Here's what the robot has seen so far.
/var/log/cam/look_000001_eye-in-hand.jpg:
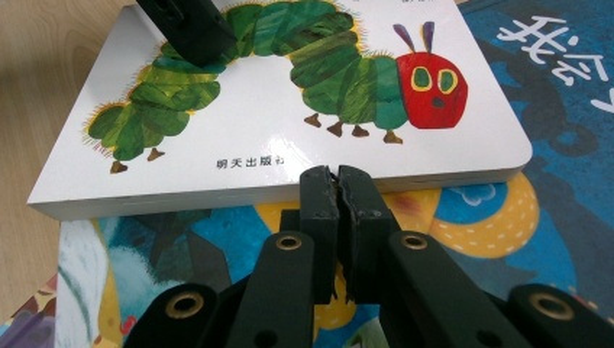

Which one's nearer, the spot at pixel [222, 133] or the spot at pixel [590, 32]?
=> The spot at pixel [222, 133].
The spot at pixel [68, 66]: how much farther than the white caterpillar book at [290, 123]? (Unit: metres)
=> 0.122m.
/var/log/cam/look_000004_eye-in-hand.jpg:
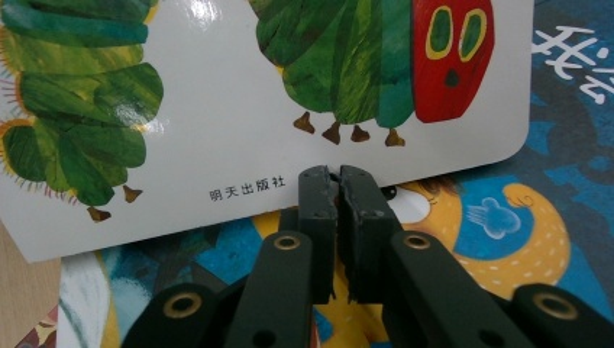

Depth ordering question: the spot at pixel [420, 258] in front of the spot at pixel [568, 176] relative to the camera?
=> Yes.
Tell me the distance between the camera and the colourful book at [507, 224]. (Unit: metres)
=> 0.103m.
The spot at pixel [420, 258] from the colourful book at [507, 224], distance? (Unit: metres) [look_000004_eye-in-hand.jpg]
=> 0.062m.
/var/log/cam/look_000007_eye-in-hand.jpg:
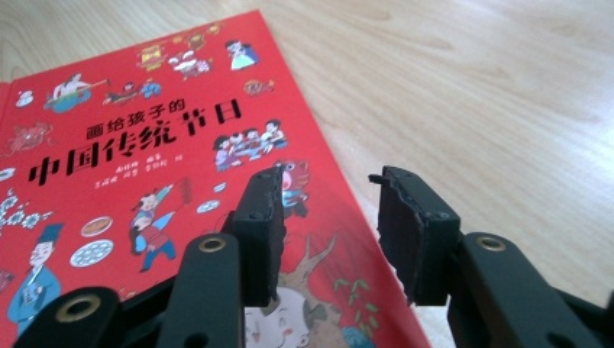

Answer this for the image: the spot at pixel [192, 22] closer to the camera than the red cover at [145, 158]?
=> No.
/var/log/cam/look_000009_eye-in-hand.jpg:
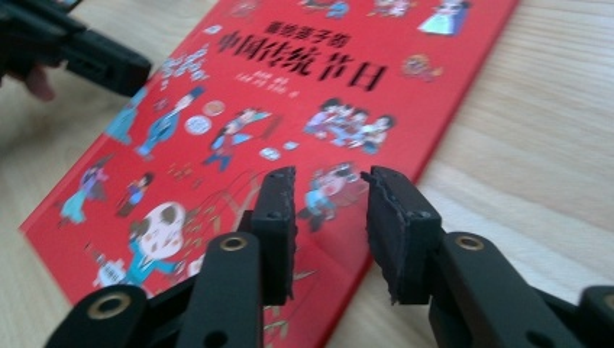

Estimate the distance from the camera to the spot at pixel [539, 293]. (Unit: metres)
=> 0.062m.
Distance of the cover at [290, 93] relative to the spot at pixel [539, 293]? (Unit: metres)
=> 0.127m.
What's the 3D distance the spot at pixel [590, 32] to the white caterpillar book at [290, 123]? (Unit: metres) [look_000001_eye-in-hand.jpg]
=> 0.153m.
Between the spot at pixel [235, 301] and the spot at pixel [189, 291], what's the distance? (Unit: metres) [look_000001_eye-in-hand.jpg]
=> 0.011m.
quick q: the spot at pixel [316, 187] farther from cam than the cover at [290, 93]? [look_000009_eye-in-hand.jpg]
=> No.
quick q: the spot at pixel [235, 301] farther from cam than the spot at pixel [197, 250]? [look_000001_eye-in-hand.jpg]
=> No.
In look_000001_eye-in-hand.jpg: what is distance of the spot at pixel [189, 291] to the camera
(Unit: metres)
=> 0.059m.
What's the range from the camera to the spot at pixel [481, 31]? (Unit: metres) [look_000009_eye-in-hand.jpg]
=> 0.144m.
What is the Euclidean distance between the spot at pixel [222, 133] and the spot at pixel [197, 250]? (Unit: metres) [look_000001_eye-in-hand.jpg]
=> 0.042m.
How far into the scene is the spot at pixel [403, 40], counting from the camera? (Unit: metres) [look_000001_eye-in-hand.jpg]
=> 0.137m.
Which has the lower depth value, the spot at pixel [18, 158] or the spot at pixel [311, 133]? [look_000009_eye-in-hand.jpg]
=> The spot at pixel [311, 133].
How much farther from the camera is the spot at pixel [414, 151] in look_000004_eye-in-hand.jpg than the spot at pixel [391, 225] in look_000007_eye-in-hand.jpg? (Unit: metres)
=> 0.022m.
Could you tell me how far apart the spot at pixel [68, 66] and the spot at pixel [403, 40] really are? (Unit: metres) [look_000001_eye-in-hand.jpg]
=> 0.239m.
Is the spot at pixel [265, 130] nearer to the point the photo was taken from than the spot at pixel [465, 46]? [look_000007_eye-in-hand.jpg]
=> Yes.
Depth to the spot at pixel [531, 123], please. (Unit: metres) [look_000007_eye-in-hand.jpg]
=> 0.156m.
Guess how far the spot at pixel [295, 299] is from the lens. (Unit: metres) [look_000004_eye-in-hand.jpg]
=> 0.051m.
